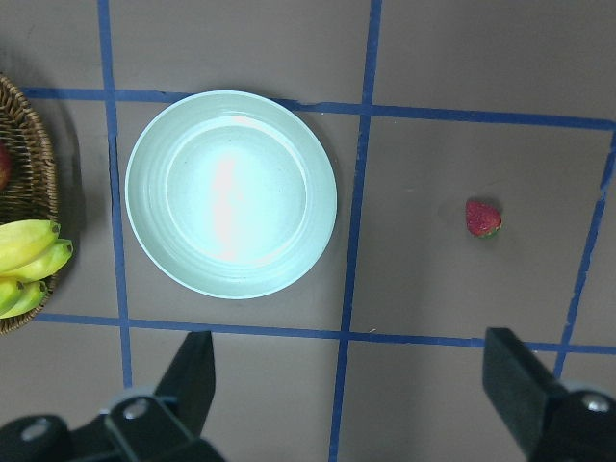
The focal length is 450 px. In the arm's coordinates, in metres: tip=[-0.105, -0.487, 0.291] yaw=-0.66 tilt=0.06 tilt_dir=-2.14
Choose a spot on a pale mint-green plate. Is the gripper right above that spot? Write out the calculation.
Pale mint-green plate: pixel (232, 201)
Spot straight below the gripper: (332, 194)
Gap right in the image: about -0.096 m
Gap up in the image: about -0.009 m
Image right, in the arm's axes = (cos(yaw), sin(yaw)) = (cos(-0.66), sin(-0.66)) = (0.790, -0.613)
Image up, in the arm's axes = (-sin(yaw), cos(yaw)) = (0.613, 0.790)
Move = gap right * image right + gap up * image up = -0.096 * (0.790, -0.613) + (-0.009) * (0.613, 0.790) = (-0.081, 0.052) m
Target = tip + move = (-0.105, -0.487) + (-0.081, 0.052) = (-0.186, -0.435) m
Length of the move = sqrt((-0.081)^2 + 0.052^2) = 0.096 m
Lined up (within 0.02 m)? 0.096 >= 0.02, so no
